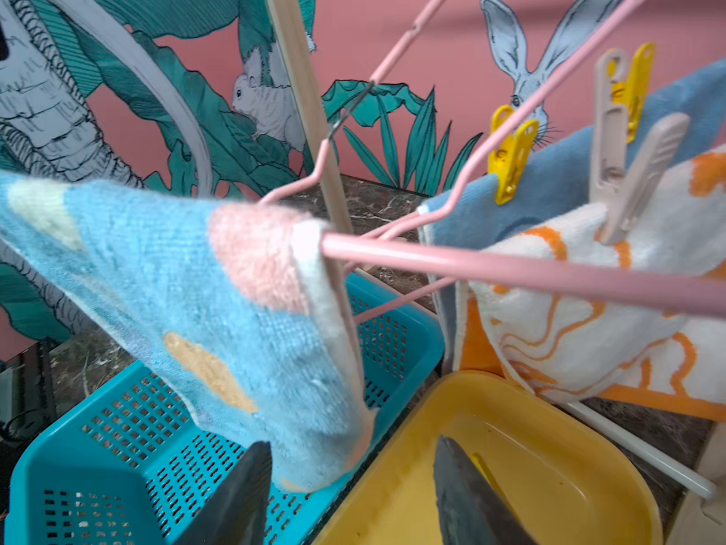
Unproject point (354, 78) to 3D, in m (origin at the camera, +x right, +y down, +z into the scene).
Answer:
(-0.020, -0.382, 0.656)

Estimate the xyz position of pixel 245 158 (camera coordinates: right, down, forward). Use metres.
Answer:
(-0.285, -0.255, 0.726)

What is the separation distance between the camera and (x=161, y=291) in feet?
0.30

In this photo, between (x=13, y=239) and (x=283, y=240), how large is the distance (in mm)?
130

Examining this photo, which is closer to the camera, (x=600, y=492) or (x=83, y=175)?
(x=600, y=492)

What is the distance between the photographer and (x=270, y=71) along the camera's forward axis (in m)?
0.71

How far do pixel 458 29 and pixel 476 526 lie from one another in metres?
0.58

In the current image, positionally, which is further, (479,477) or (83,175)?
(83,175)

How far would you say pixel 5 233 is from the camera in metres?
0.11

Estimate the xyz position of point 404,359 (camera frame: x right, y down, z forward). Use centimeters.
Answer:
(4.4, 8.7, 32.5)

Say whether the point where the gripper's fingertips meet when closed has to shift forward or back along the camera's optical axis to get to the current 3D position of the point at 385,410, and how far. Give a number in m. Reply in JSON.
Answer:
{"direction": "forward", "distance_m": 0.142}

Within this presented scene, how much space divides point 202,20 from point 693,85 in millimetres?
727

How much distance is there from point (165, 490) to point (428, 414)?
0.986ft

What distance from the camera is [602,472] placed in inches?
9.40

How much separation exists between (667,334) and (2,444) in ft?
2.45

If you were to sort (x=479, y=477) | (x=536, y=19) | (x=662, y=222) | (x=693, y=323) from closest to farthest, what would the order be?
(x=479, y=477) < (x=662, y=222) < (x=693, y=323) < (x=536, y=19)

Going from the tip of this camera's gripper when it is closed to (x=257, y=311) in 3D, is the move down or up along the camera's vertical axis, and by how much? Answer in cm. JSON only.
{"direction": "up", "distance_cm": 4.4}

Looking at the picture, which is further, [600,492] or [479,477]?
[600,492]

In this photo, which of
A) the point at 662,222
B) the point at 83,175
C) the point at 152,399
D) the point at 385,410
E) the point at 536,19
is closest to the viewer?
the point at 662,222

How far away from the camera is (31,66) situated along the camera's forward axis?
445 millimetres

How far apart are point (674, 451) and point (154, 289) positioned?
409 mm

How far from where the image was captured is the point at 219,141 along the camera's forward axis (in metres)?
0.67

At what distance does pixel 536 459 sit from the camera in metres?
0.28

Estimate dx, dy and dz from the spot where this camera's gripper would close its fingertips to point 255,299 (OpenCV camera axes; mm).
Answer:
(-22, -47, -22)

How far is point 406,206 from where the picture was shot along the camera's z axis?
630 millimetres

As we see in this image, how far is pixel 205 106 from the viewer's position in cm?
63.0

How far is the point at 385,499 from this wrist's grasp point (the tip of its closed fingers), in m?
0.23
